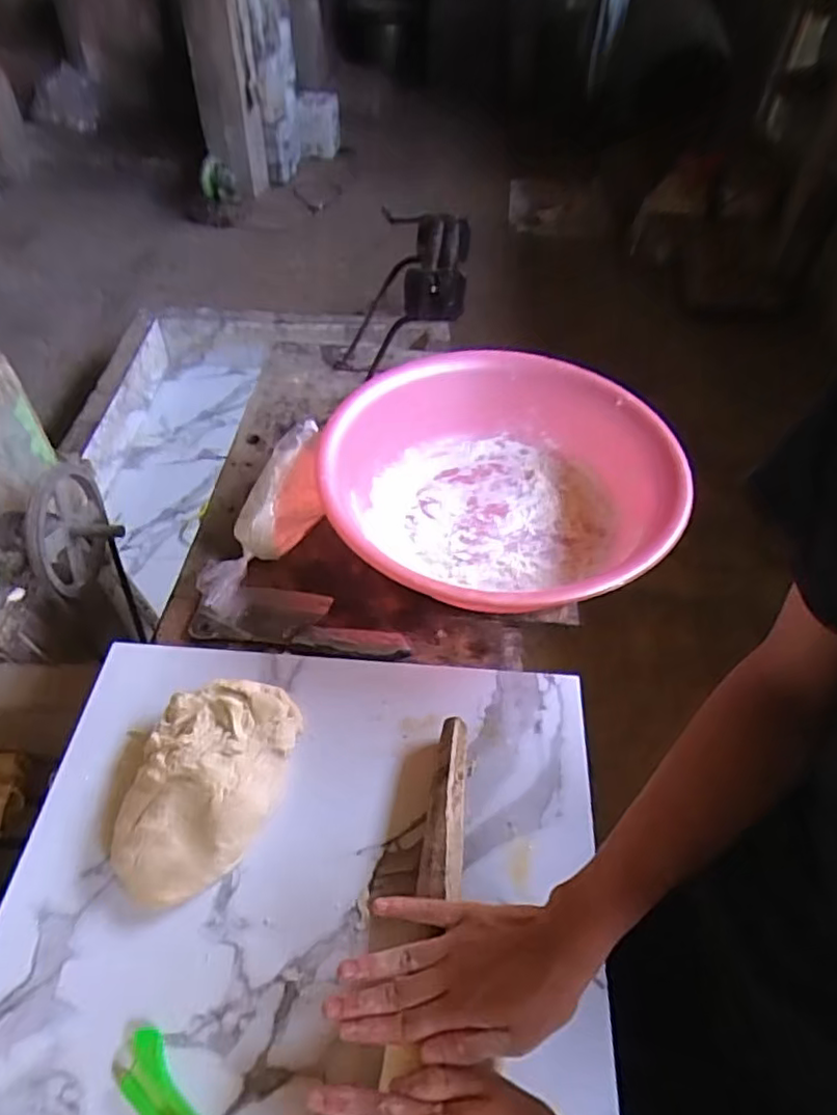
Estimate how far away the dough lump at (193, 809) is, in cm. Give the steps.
Edge pixels: (248, 680), (153, 909)
True span ≈ 22.2 cm
Span in the image = √((248 − 153)² + (909 − 680)²) = 248 px
Focal length ≈ 650 px
Depth = focal length × true span ÷ span in the image = 650 × 22.2 ÷ 248 = 58.2 cm
